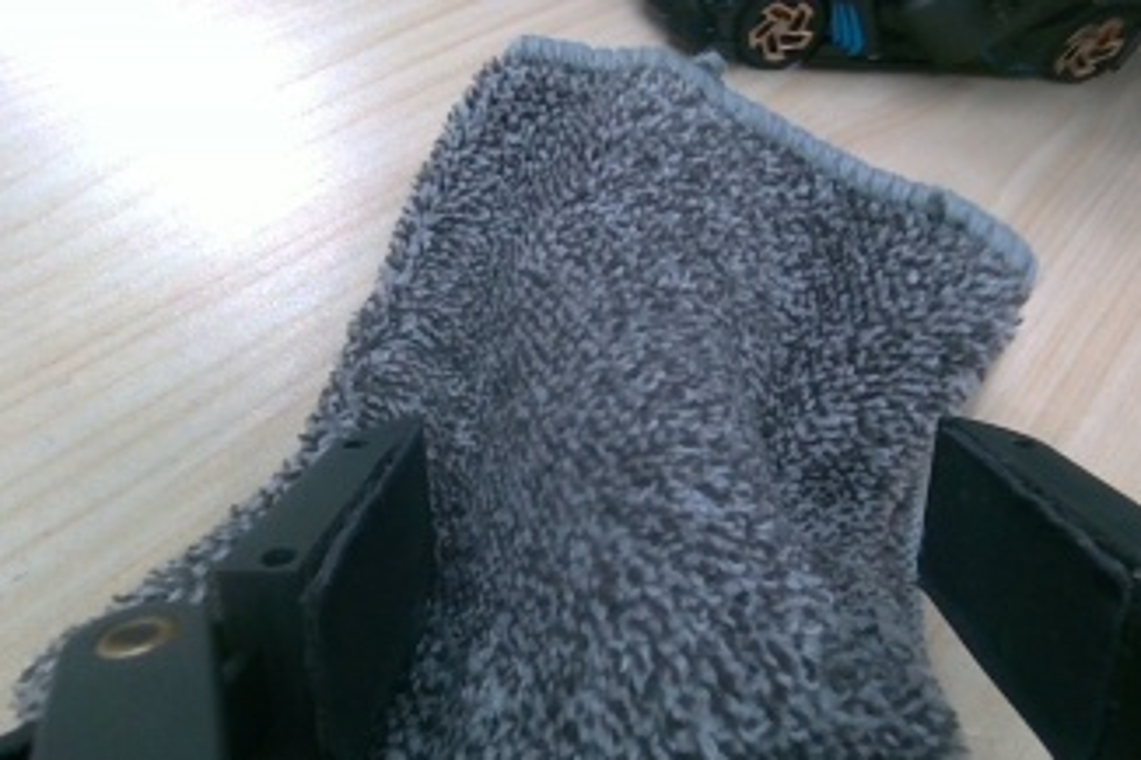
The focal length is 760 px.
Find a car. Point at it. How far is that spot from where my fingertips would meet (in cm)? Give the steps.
Where the fingertips would meet: at (667, 471), depth ~ 11.4 cm
Car: at (1058, 40), depth ~ 19.8 cm
Ahead = object depth - fingertip depth = 19.8 - 11.4 = 8.4 cm
Right of the fingertips ~ 11.0 cm
Down from the fingertips ~ -10.8 cm
Total distance = sqrt(ahead**2 + right**2 + down**2) = sqrt(8.4**2 + 11.0**2 + (-10.8)**2) = 17.6 cm
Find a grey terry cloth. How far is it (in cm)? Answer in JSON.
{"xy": [680, 323], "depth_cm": 11.2}
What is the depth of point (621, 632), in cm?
7.8
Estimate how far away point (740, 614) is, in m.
0.077
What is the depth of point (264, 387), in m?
0.130
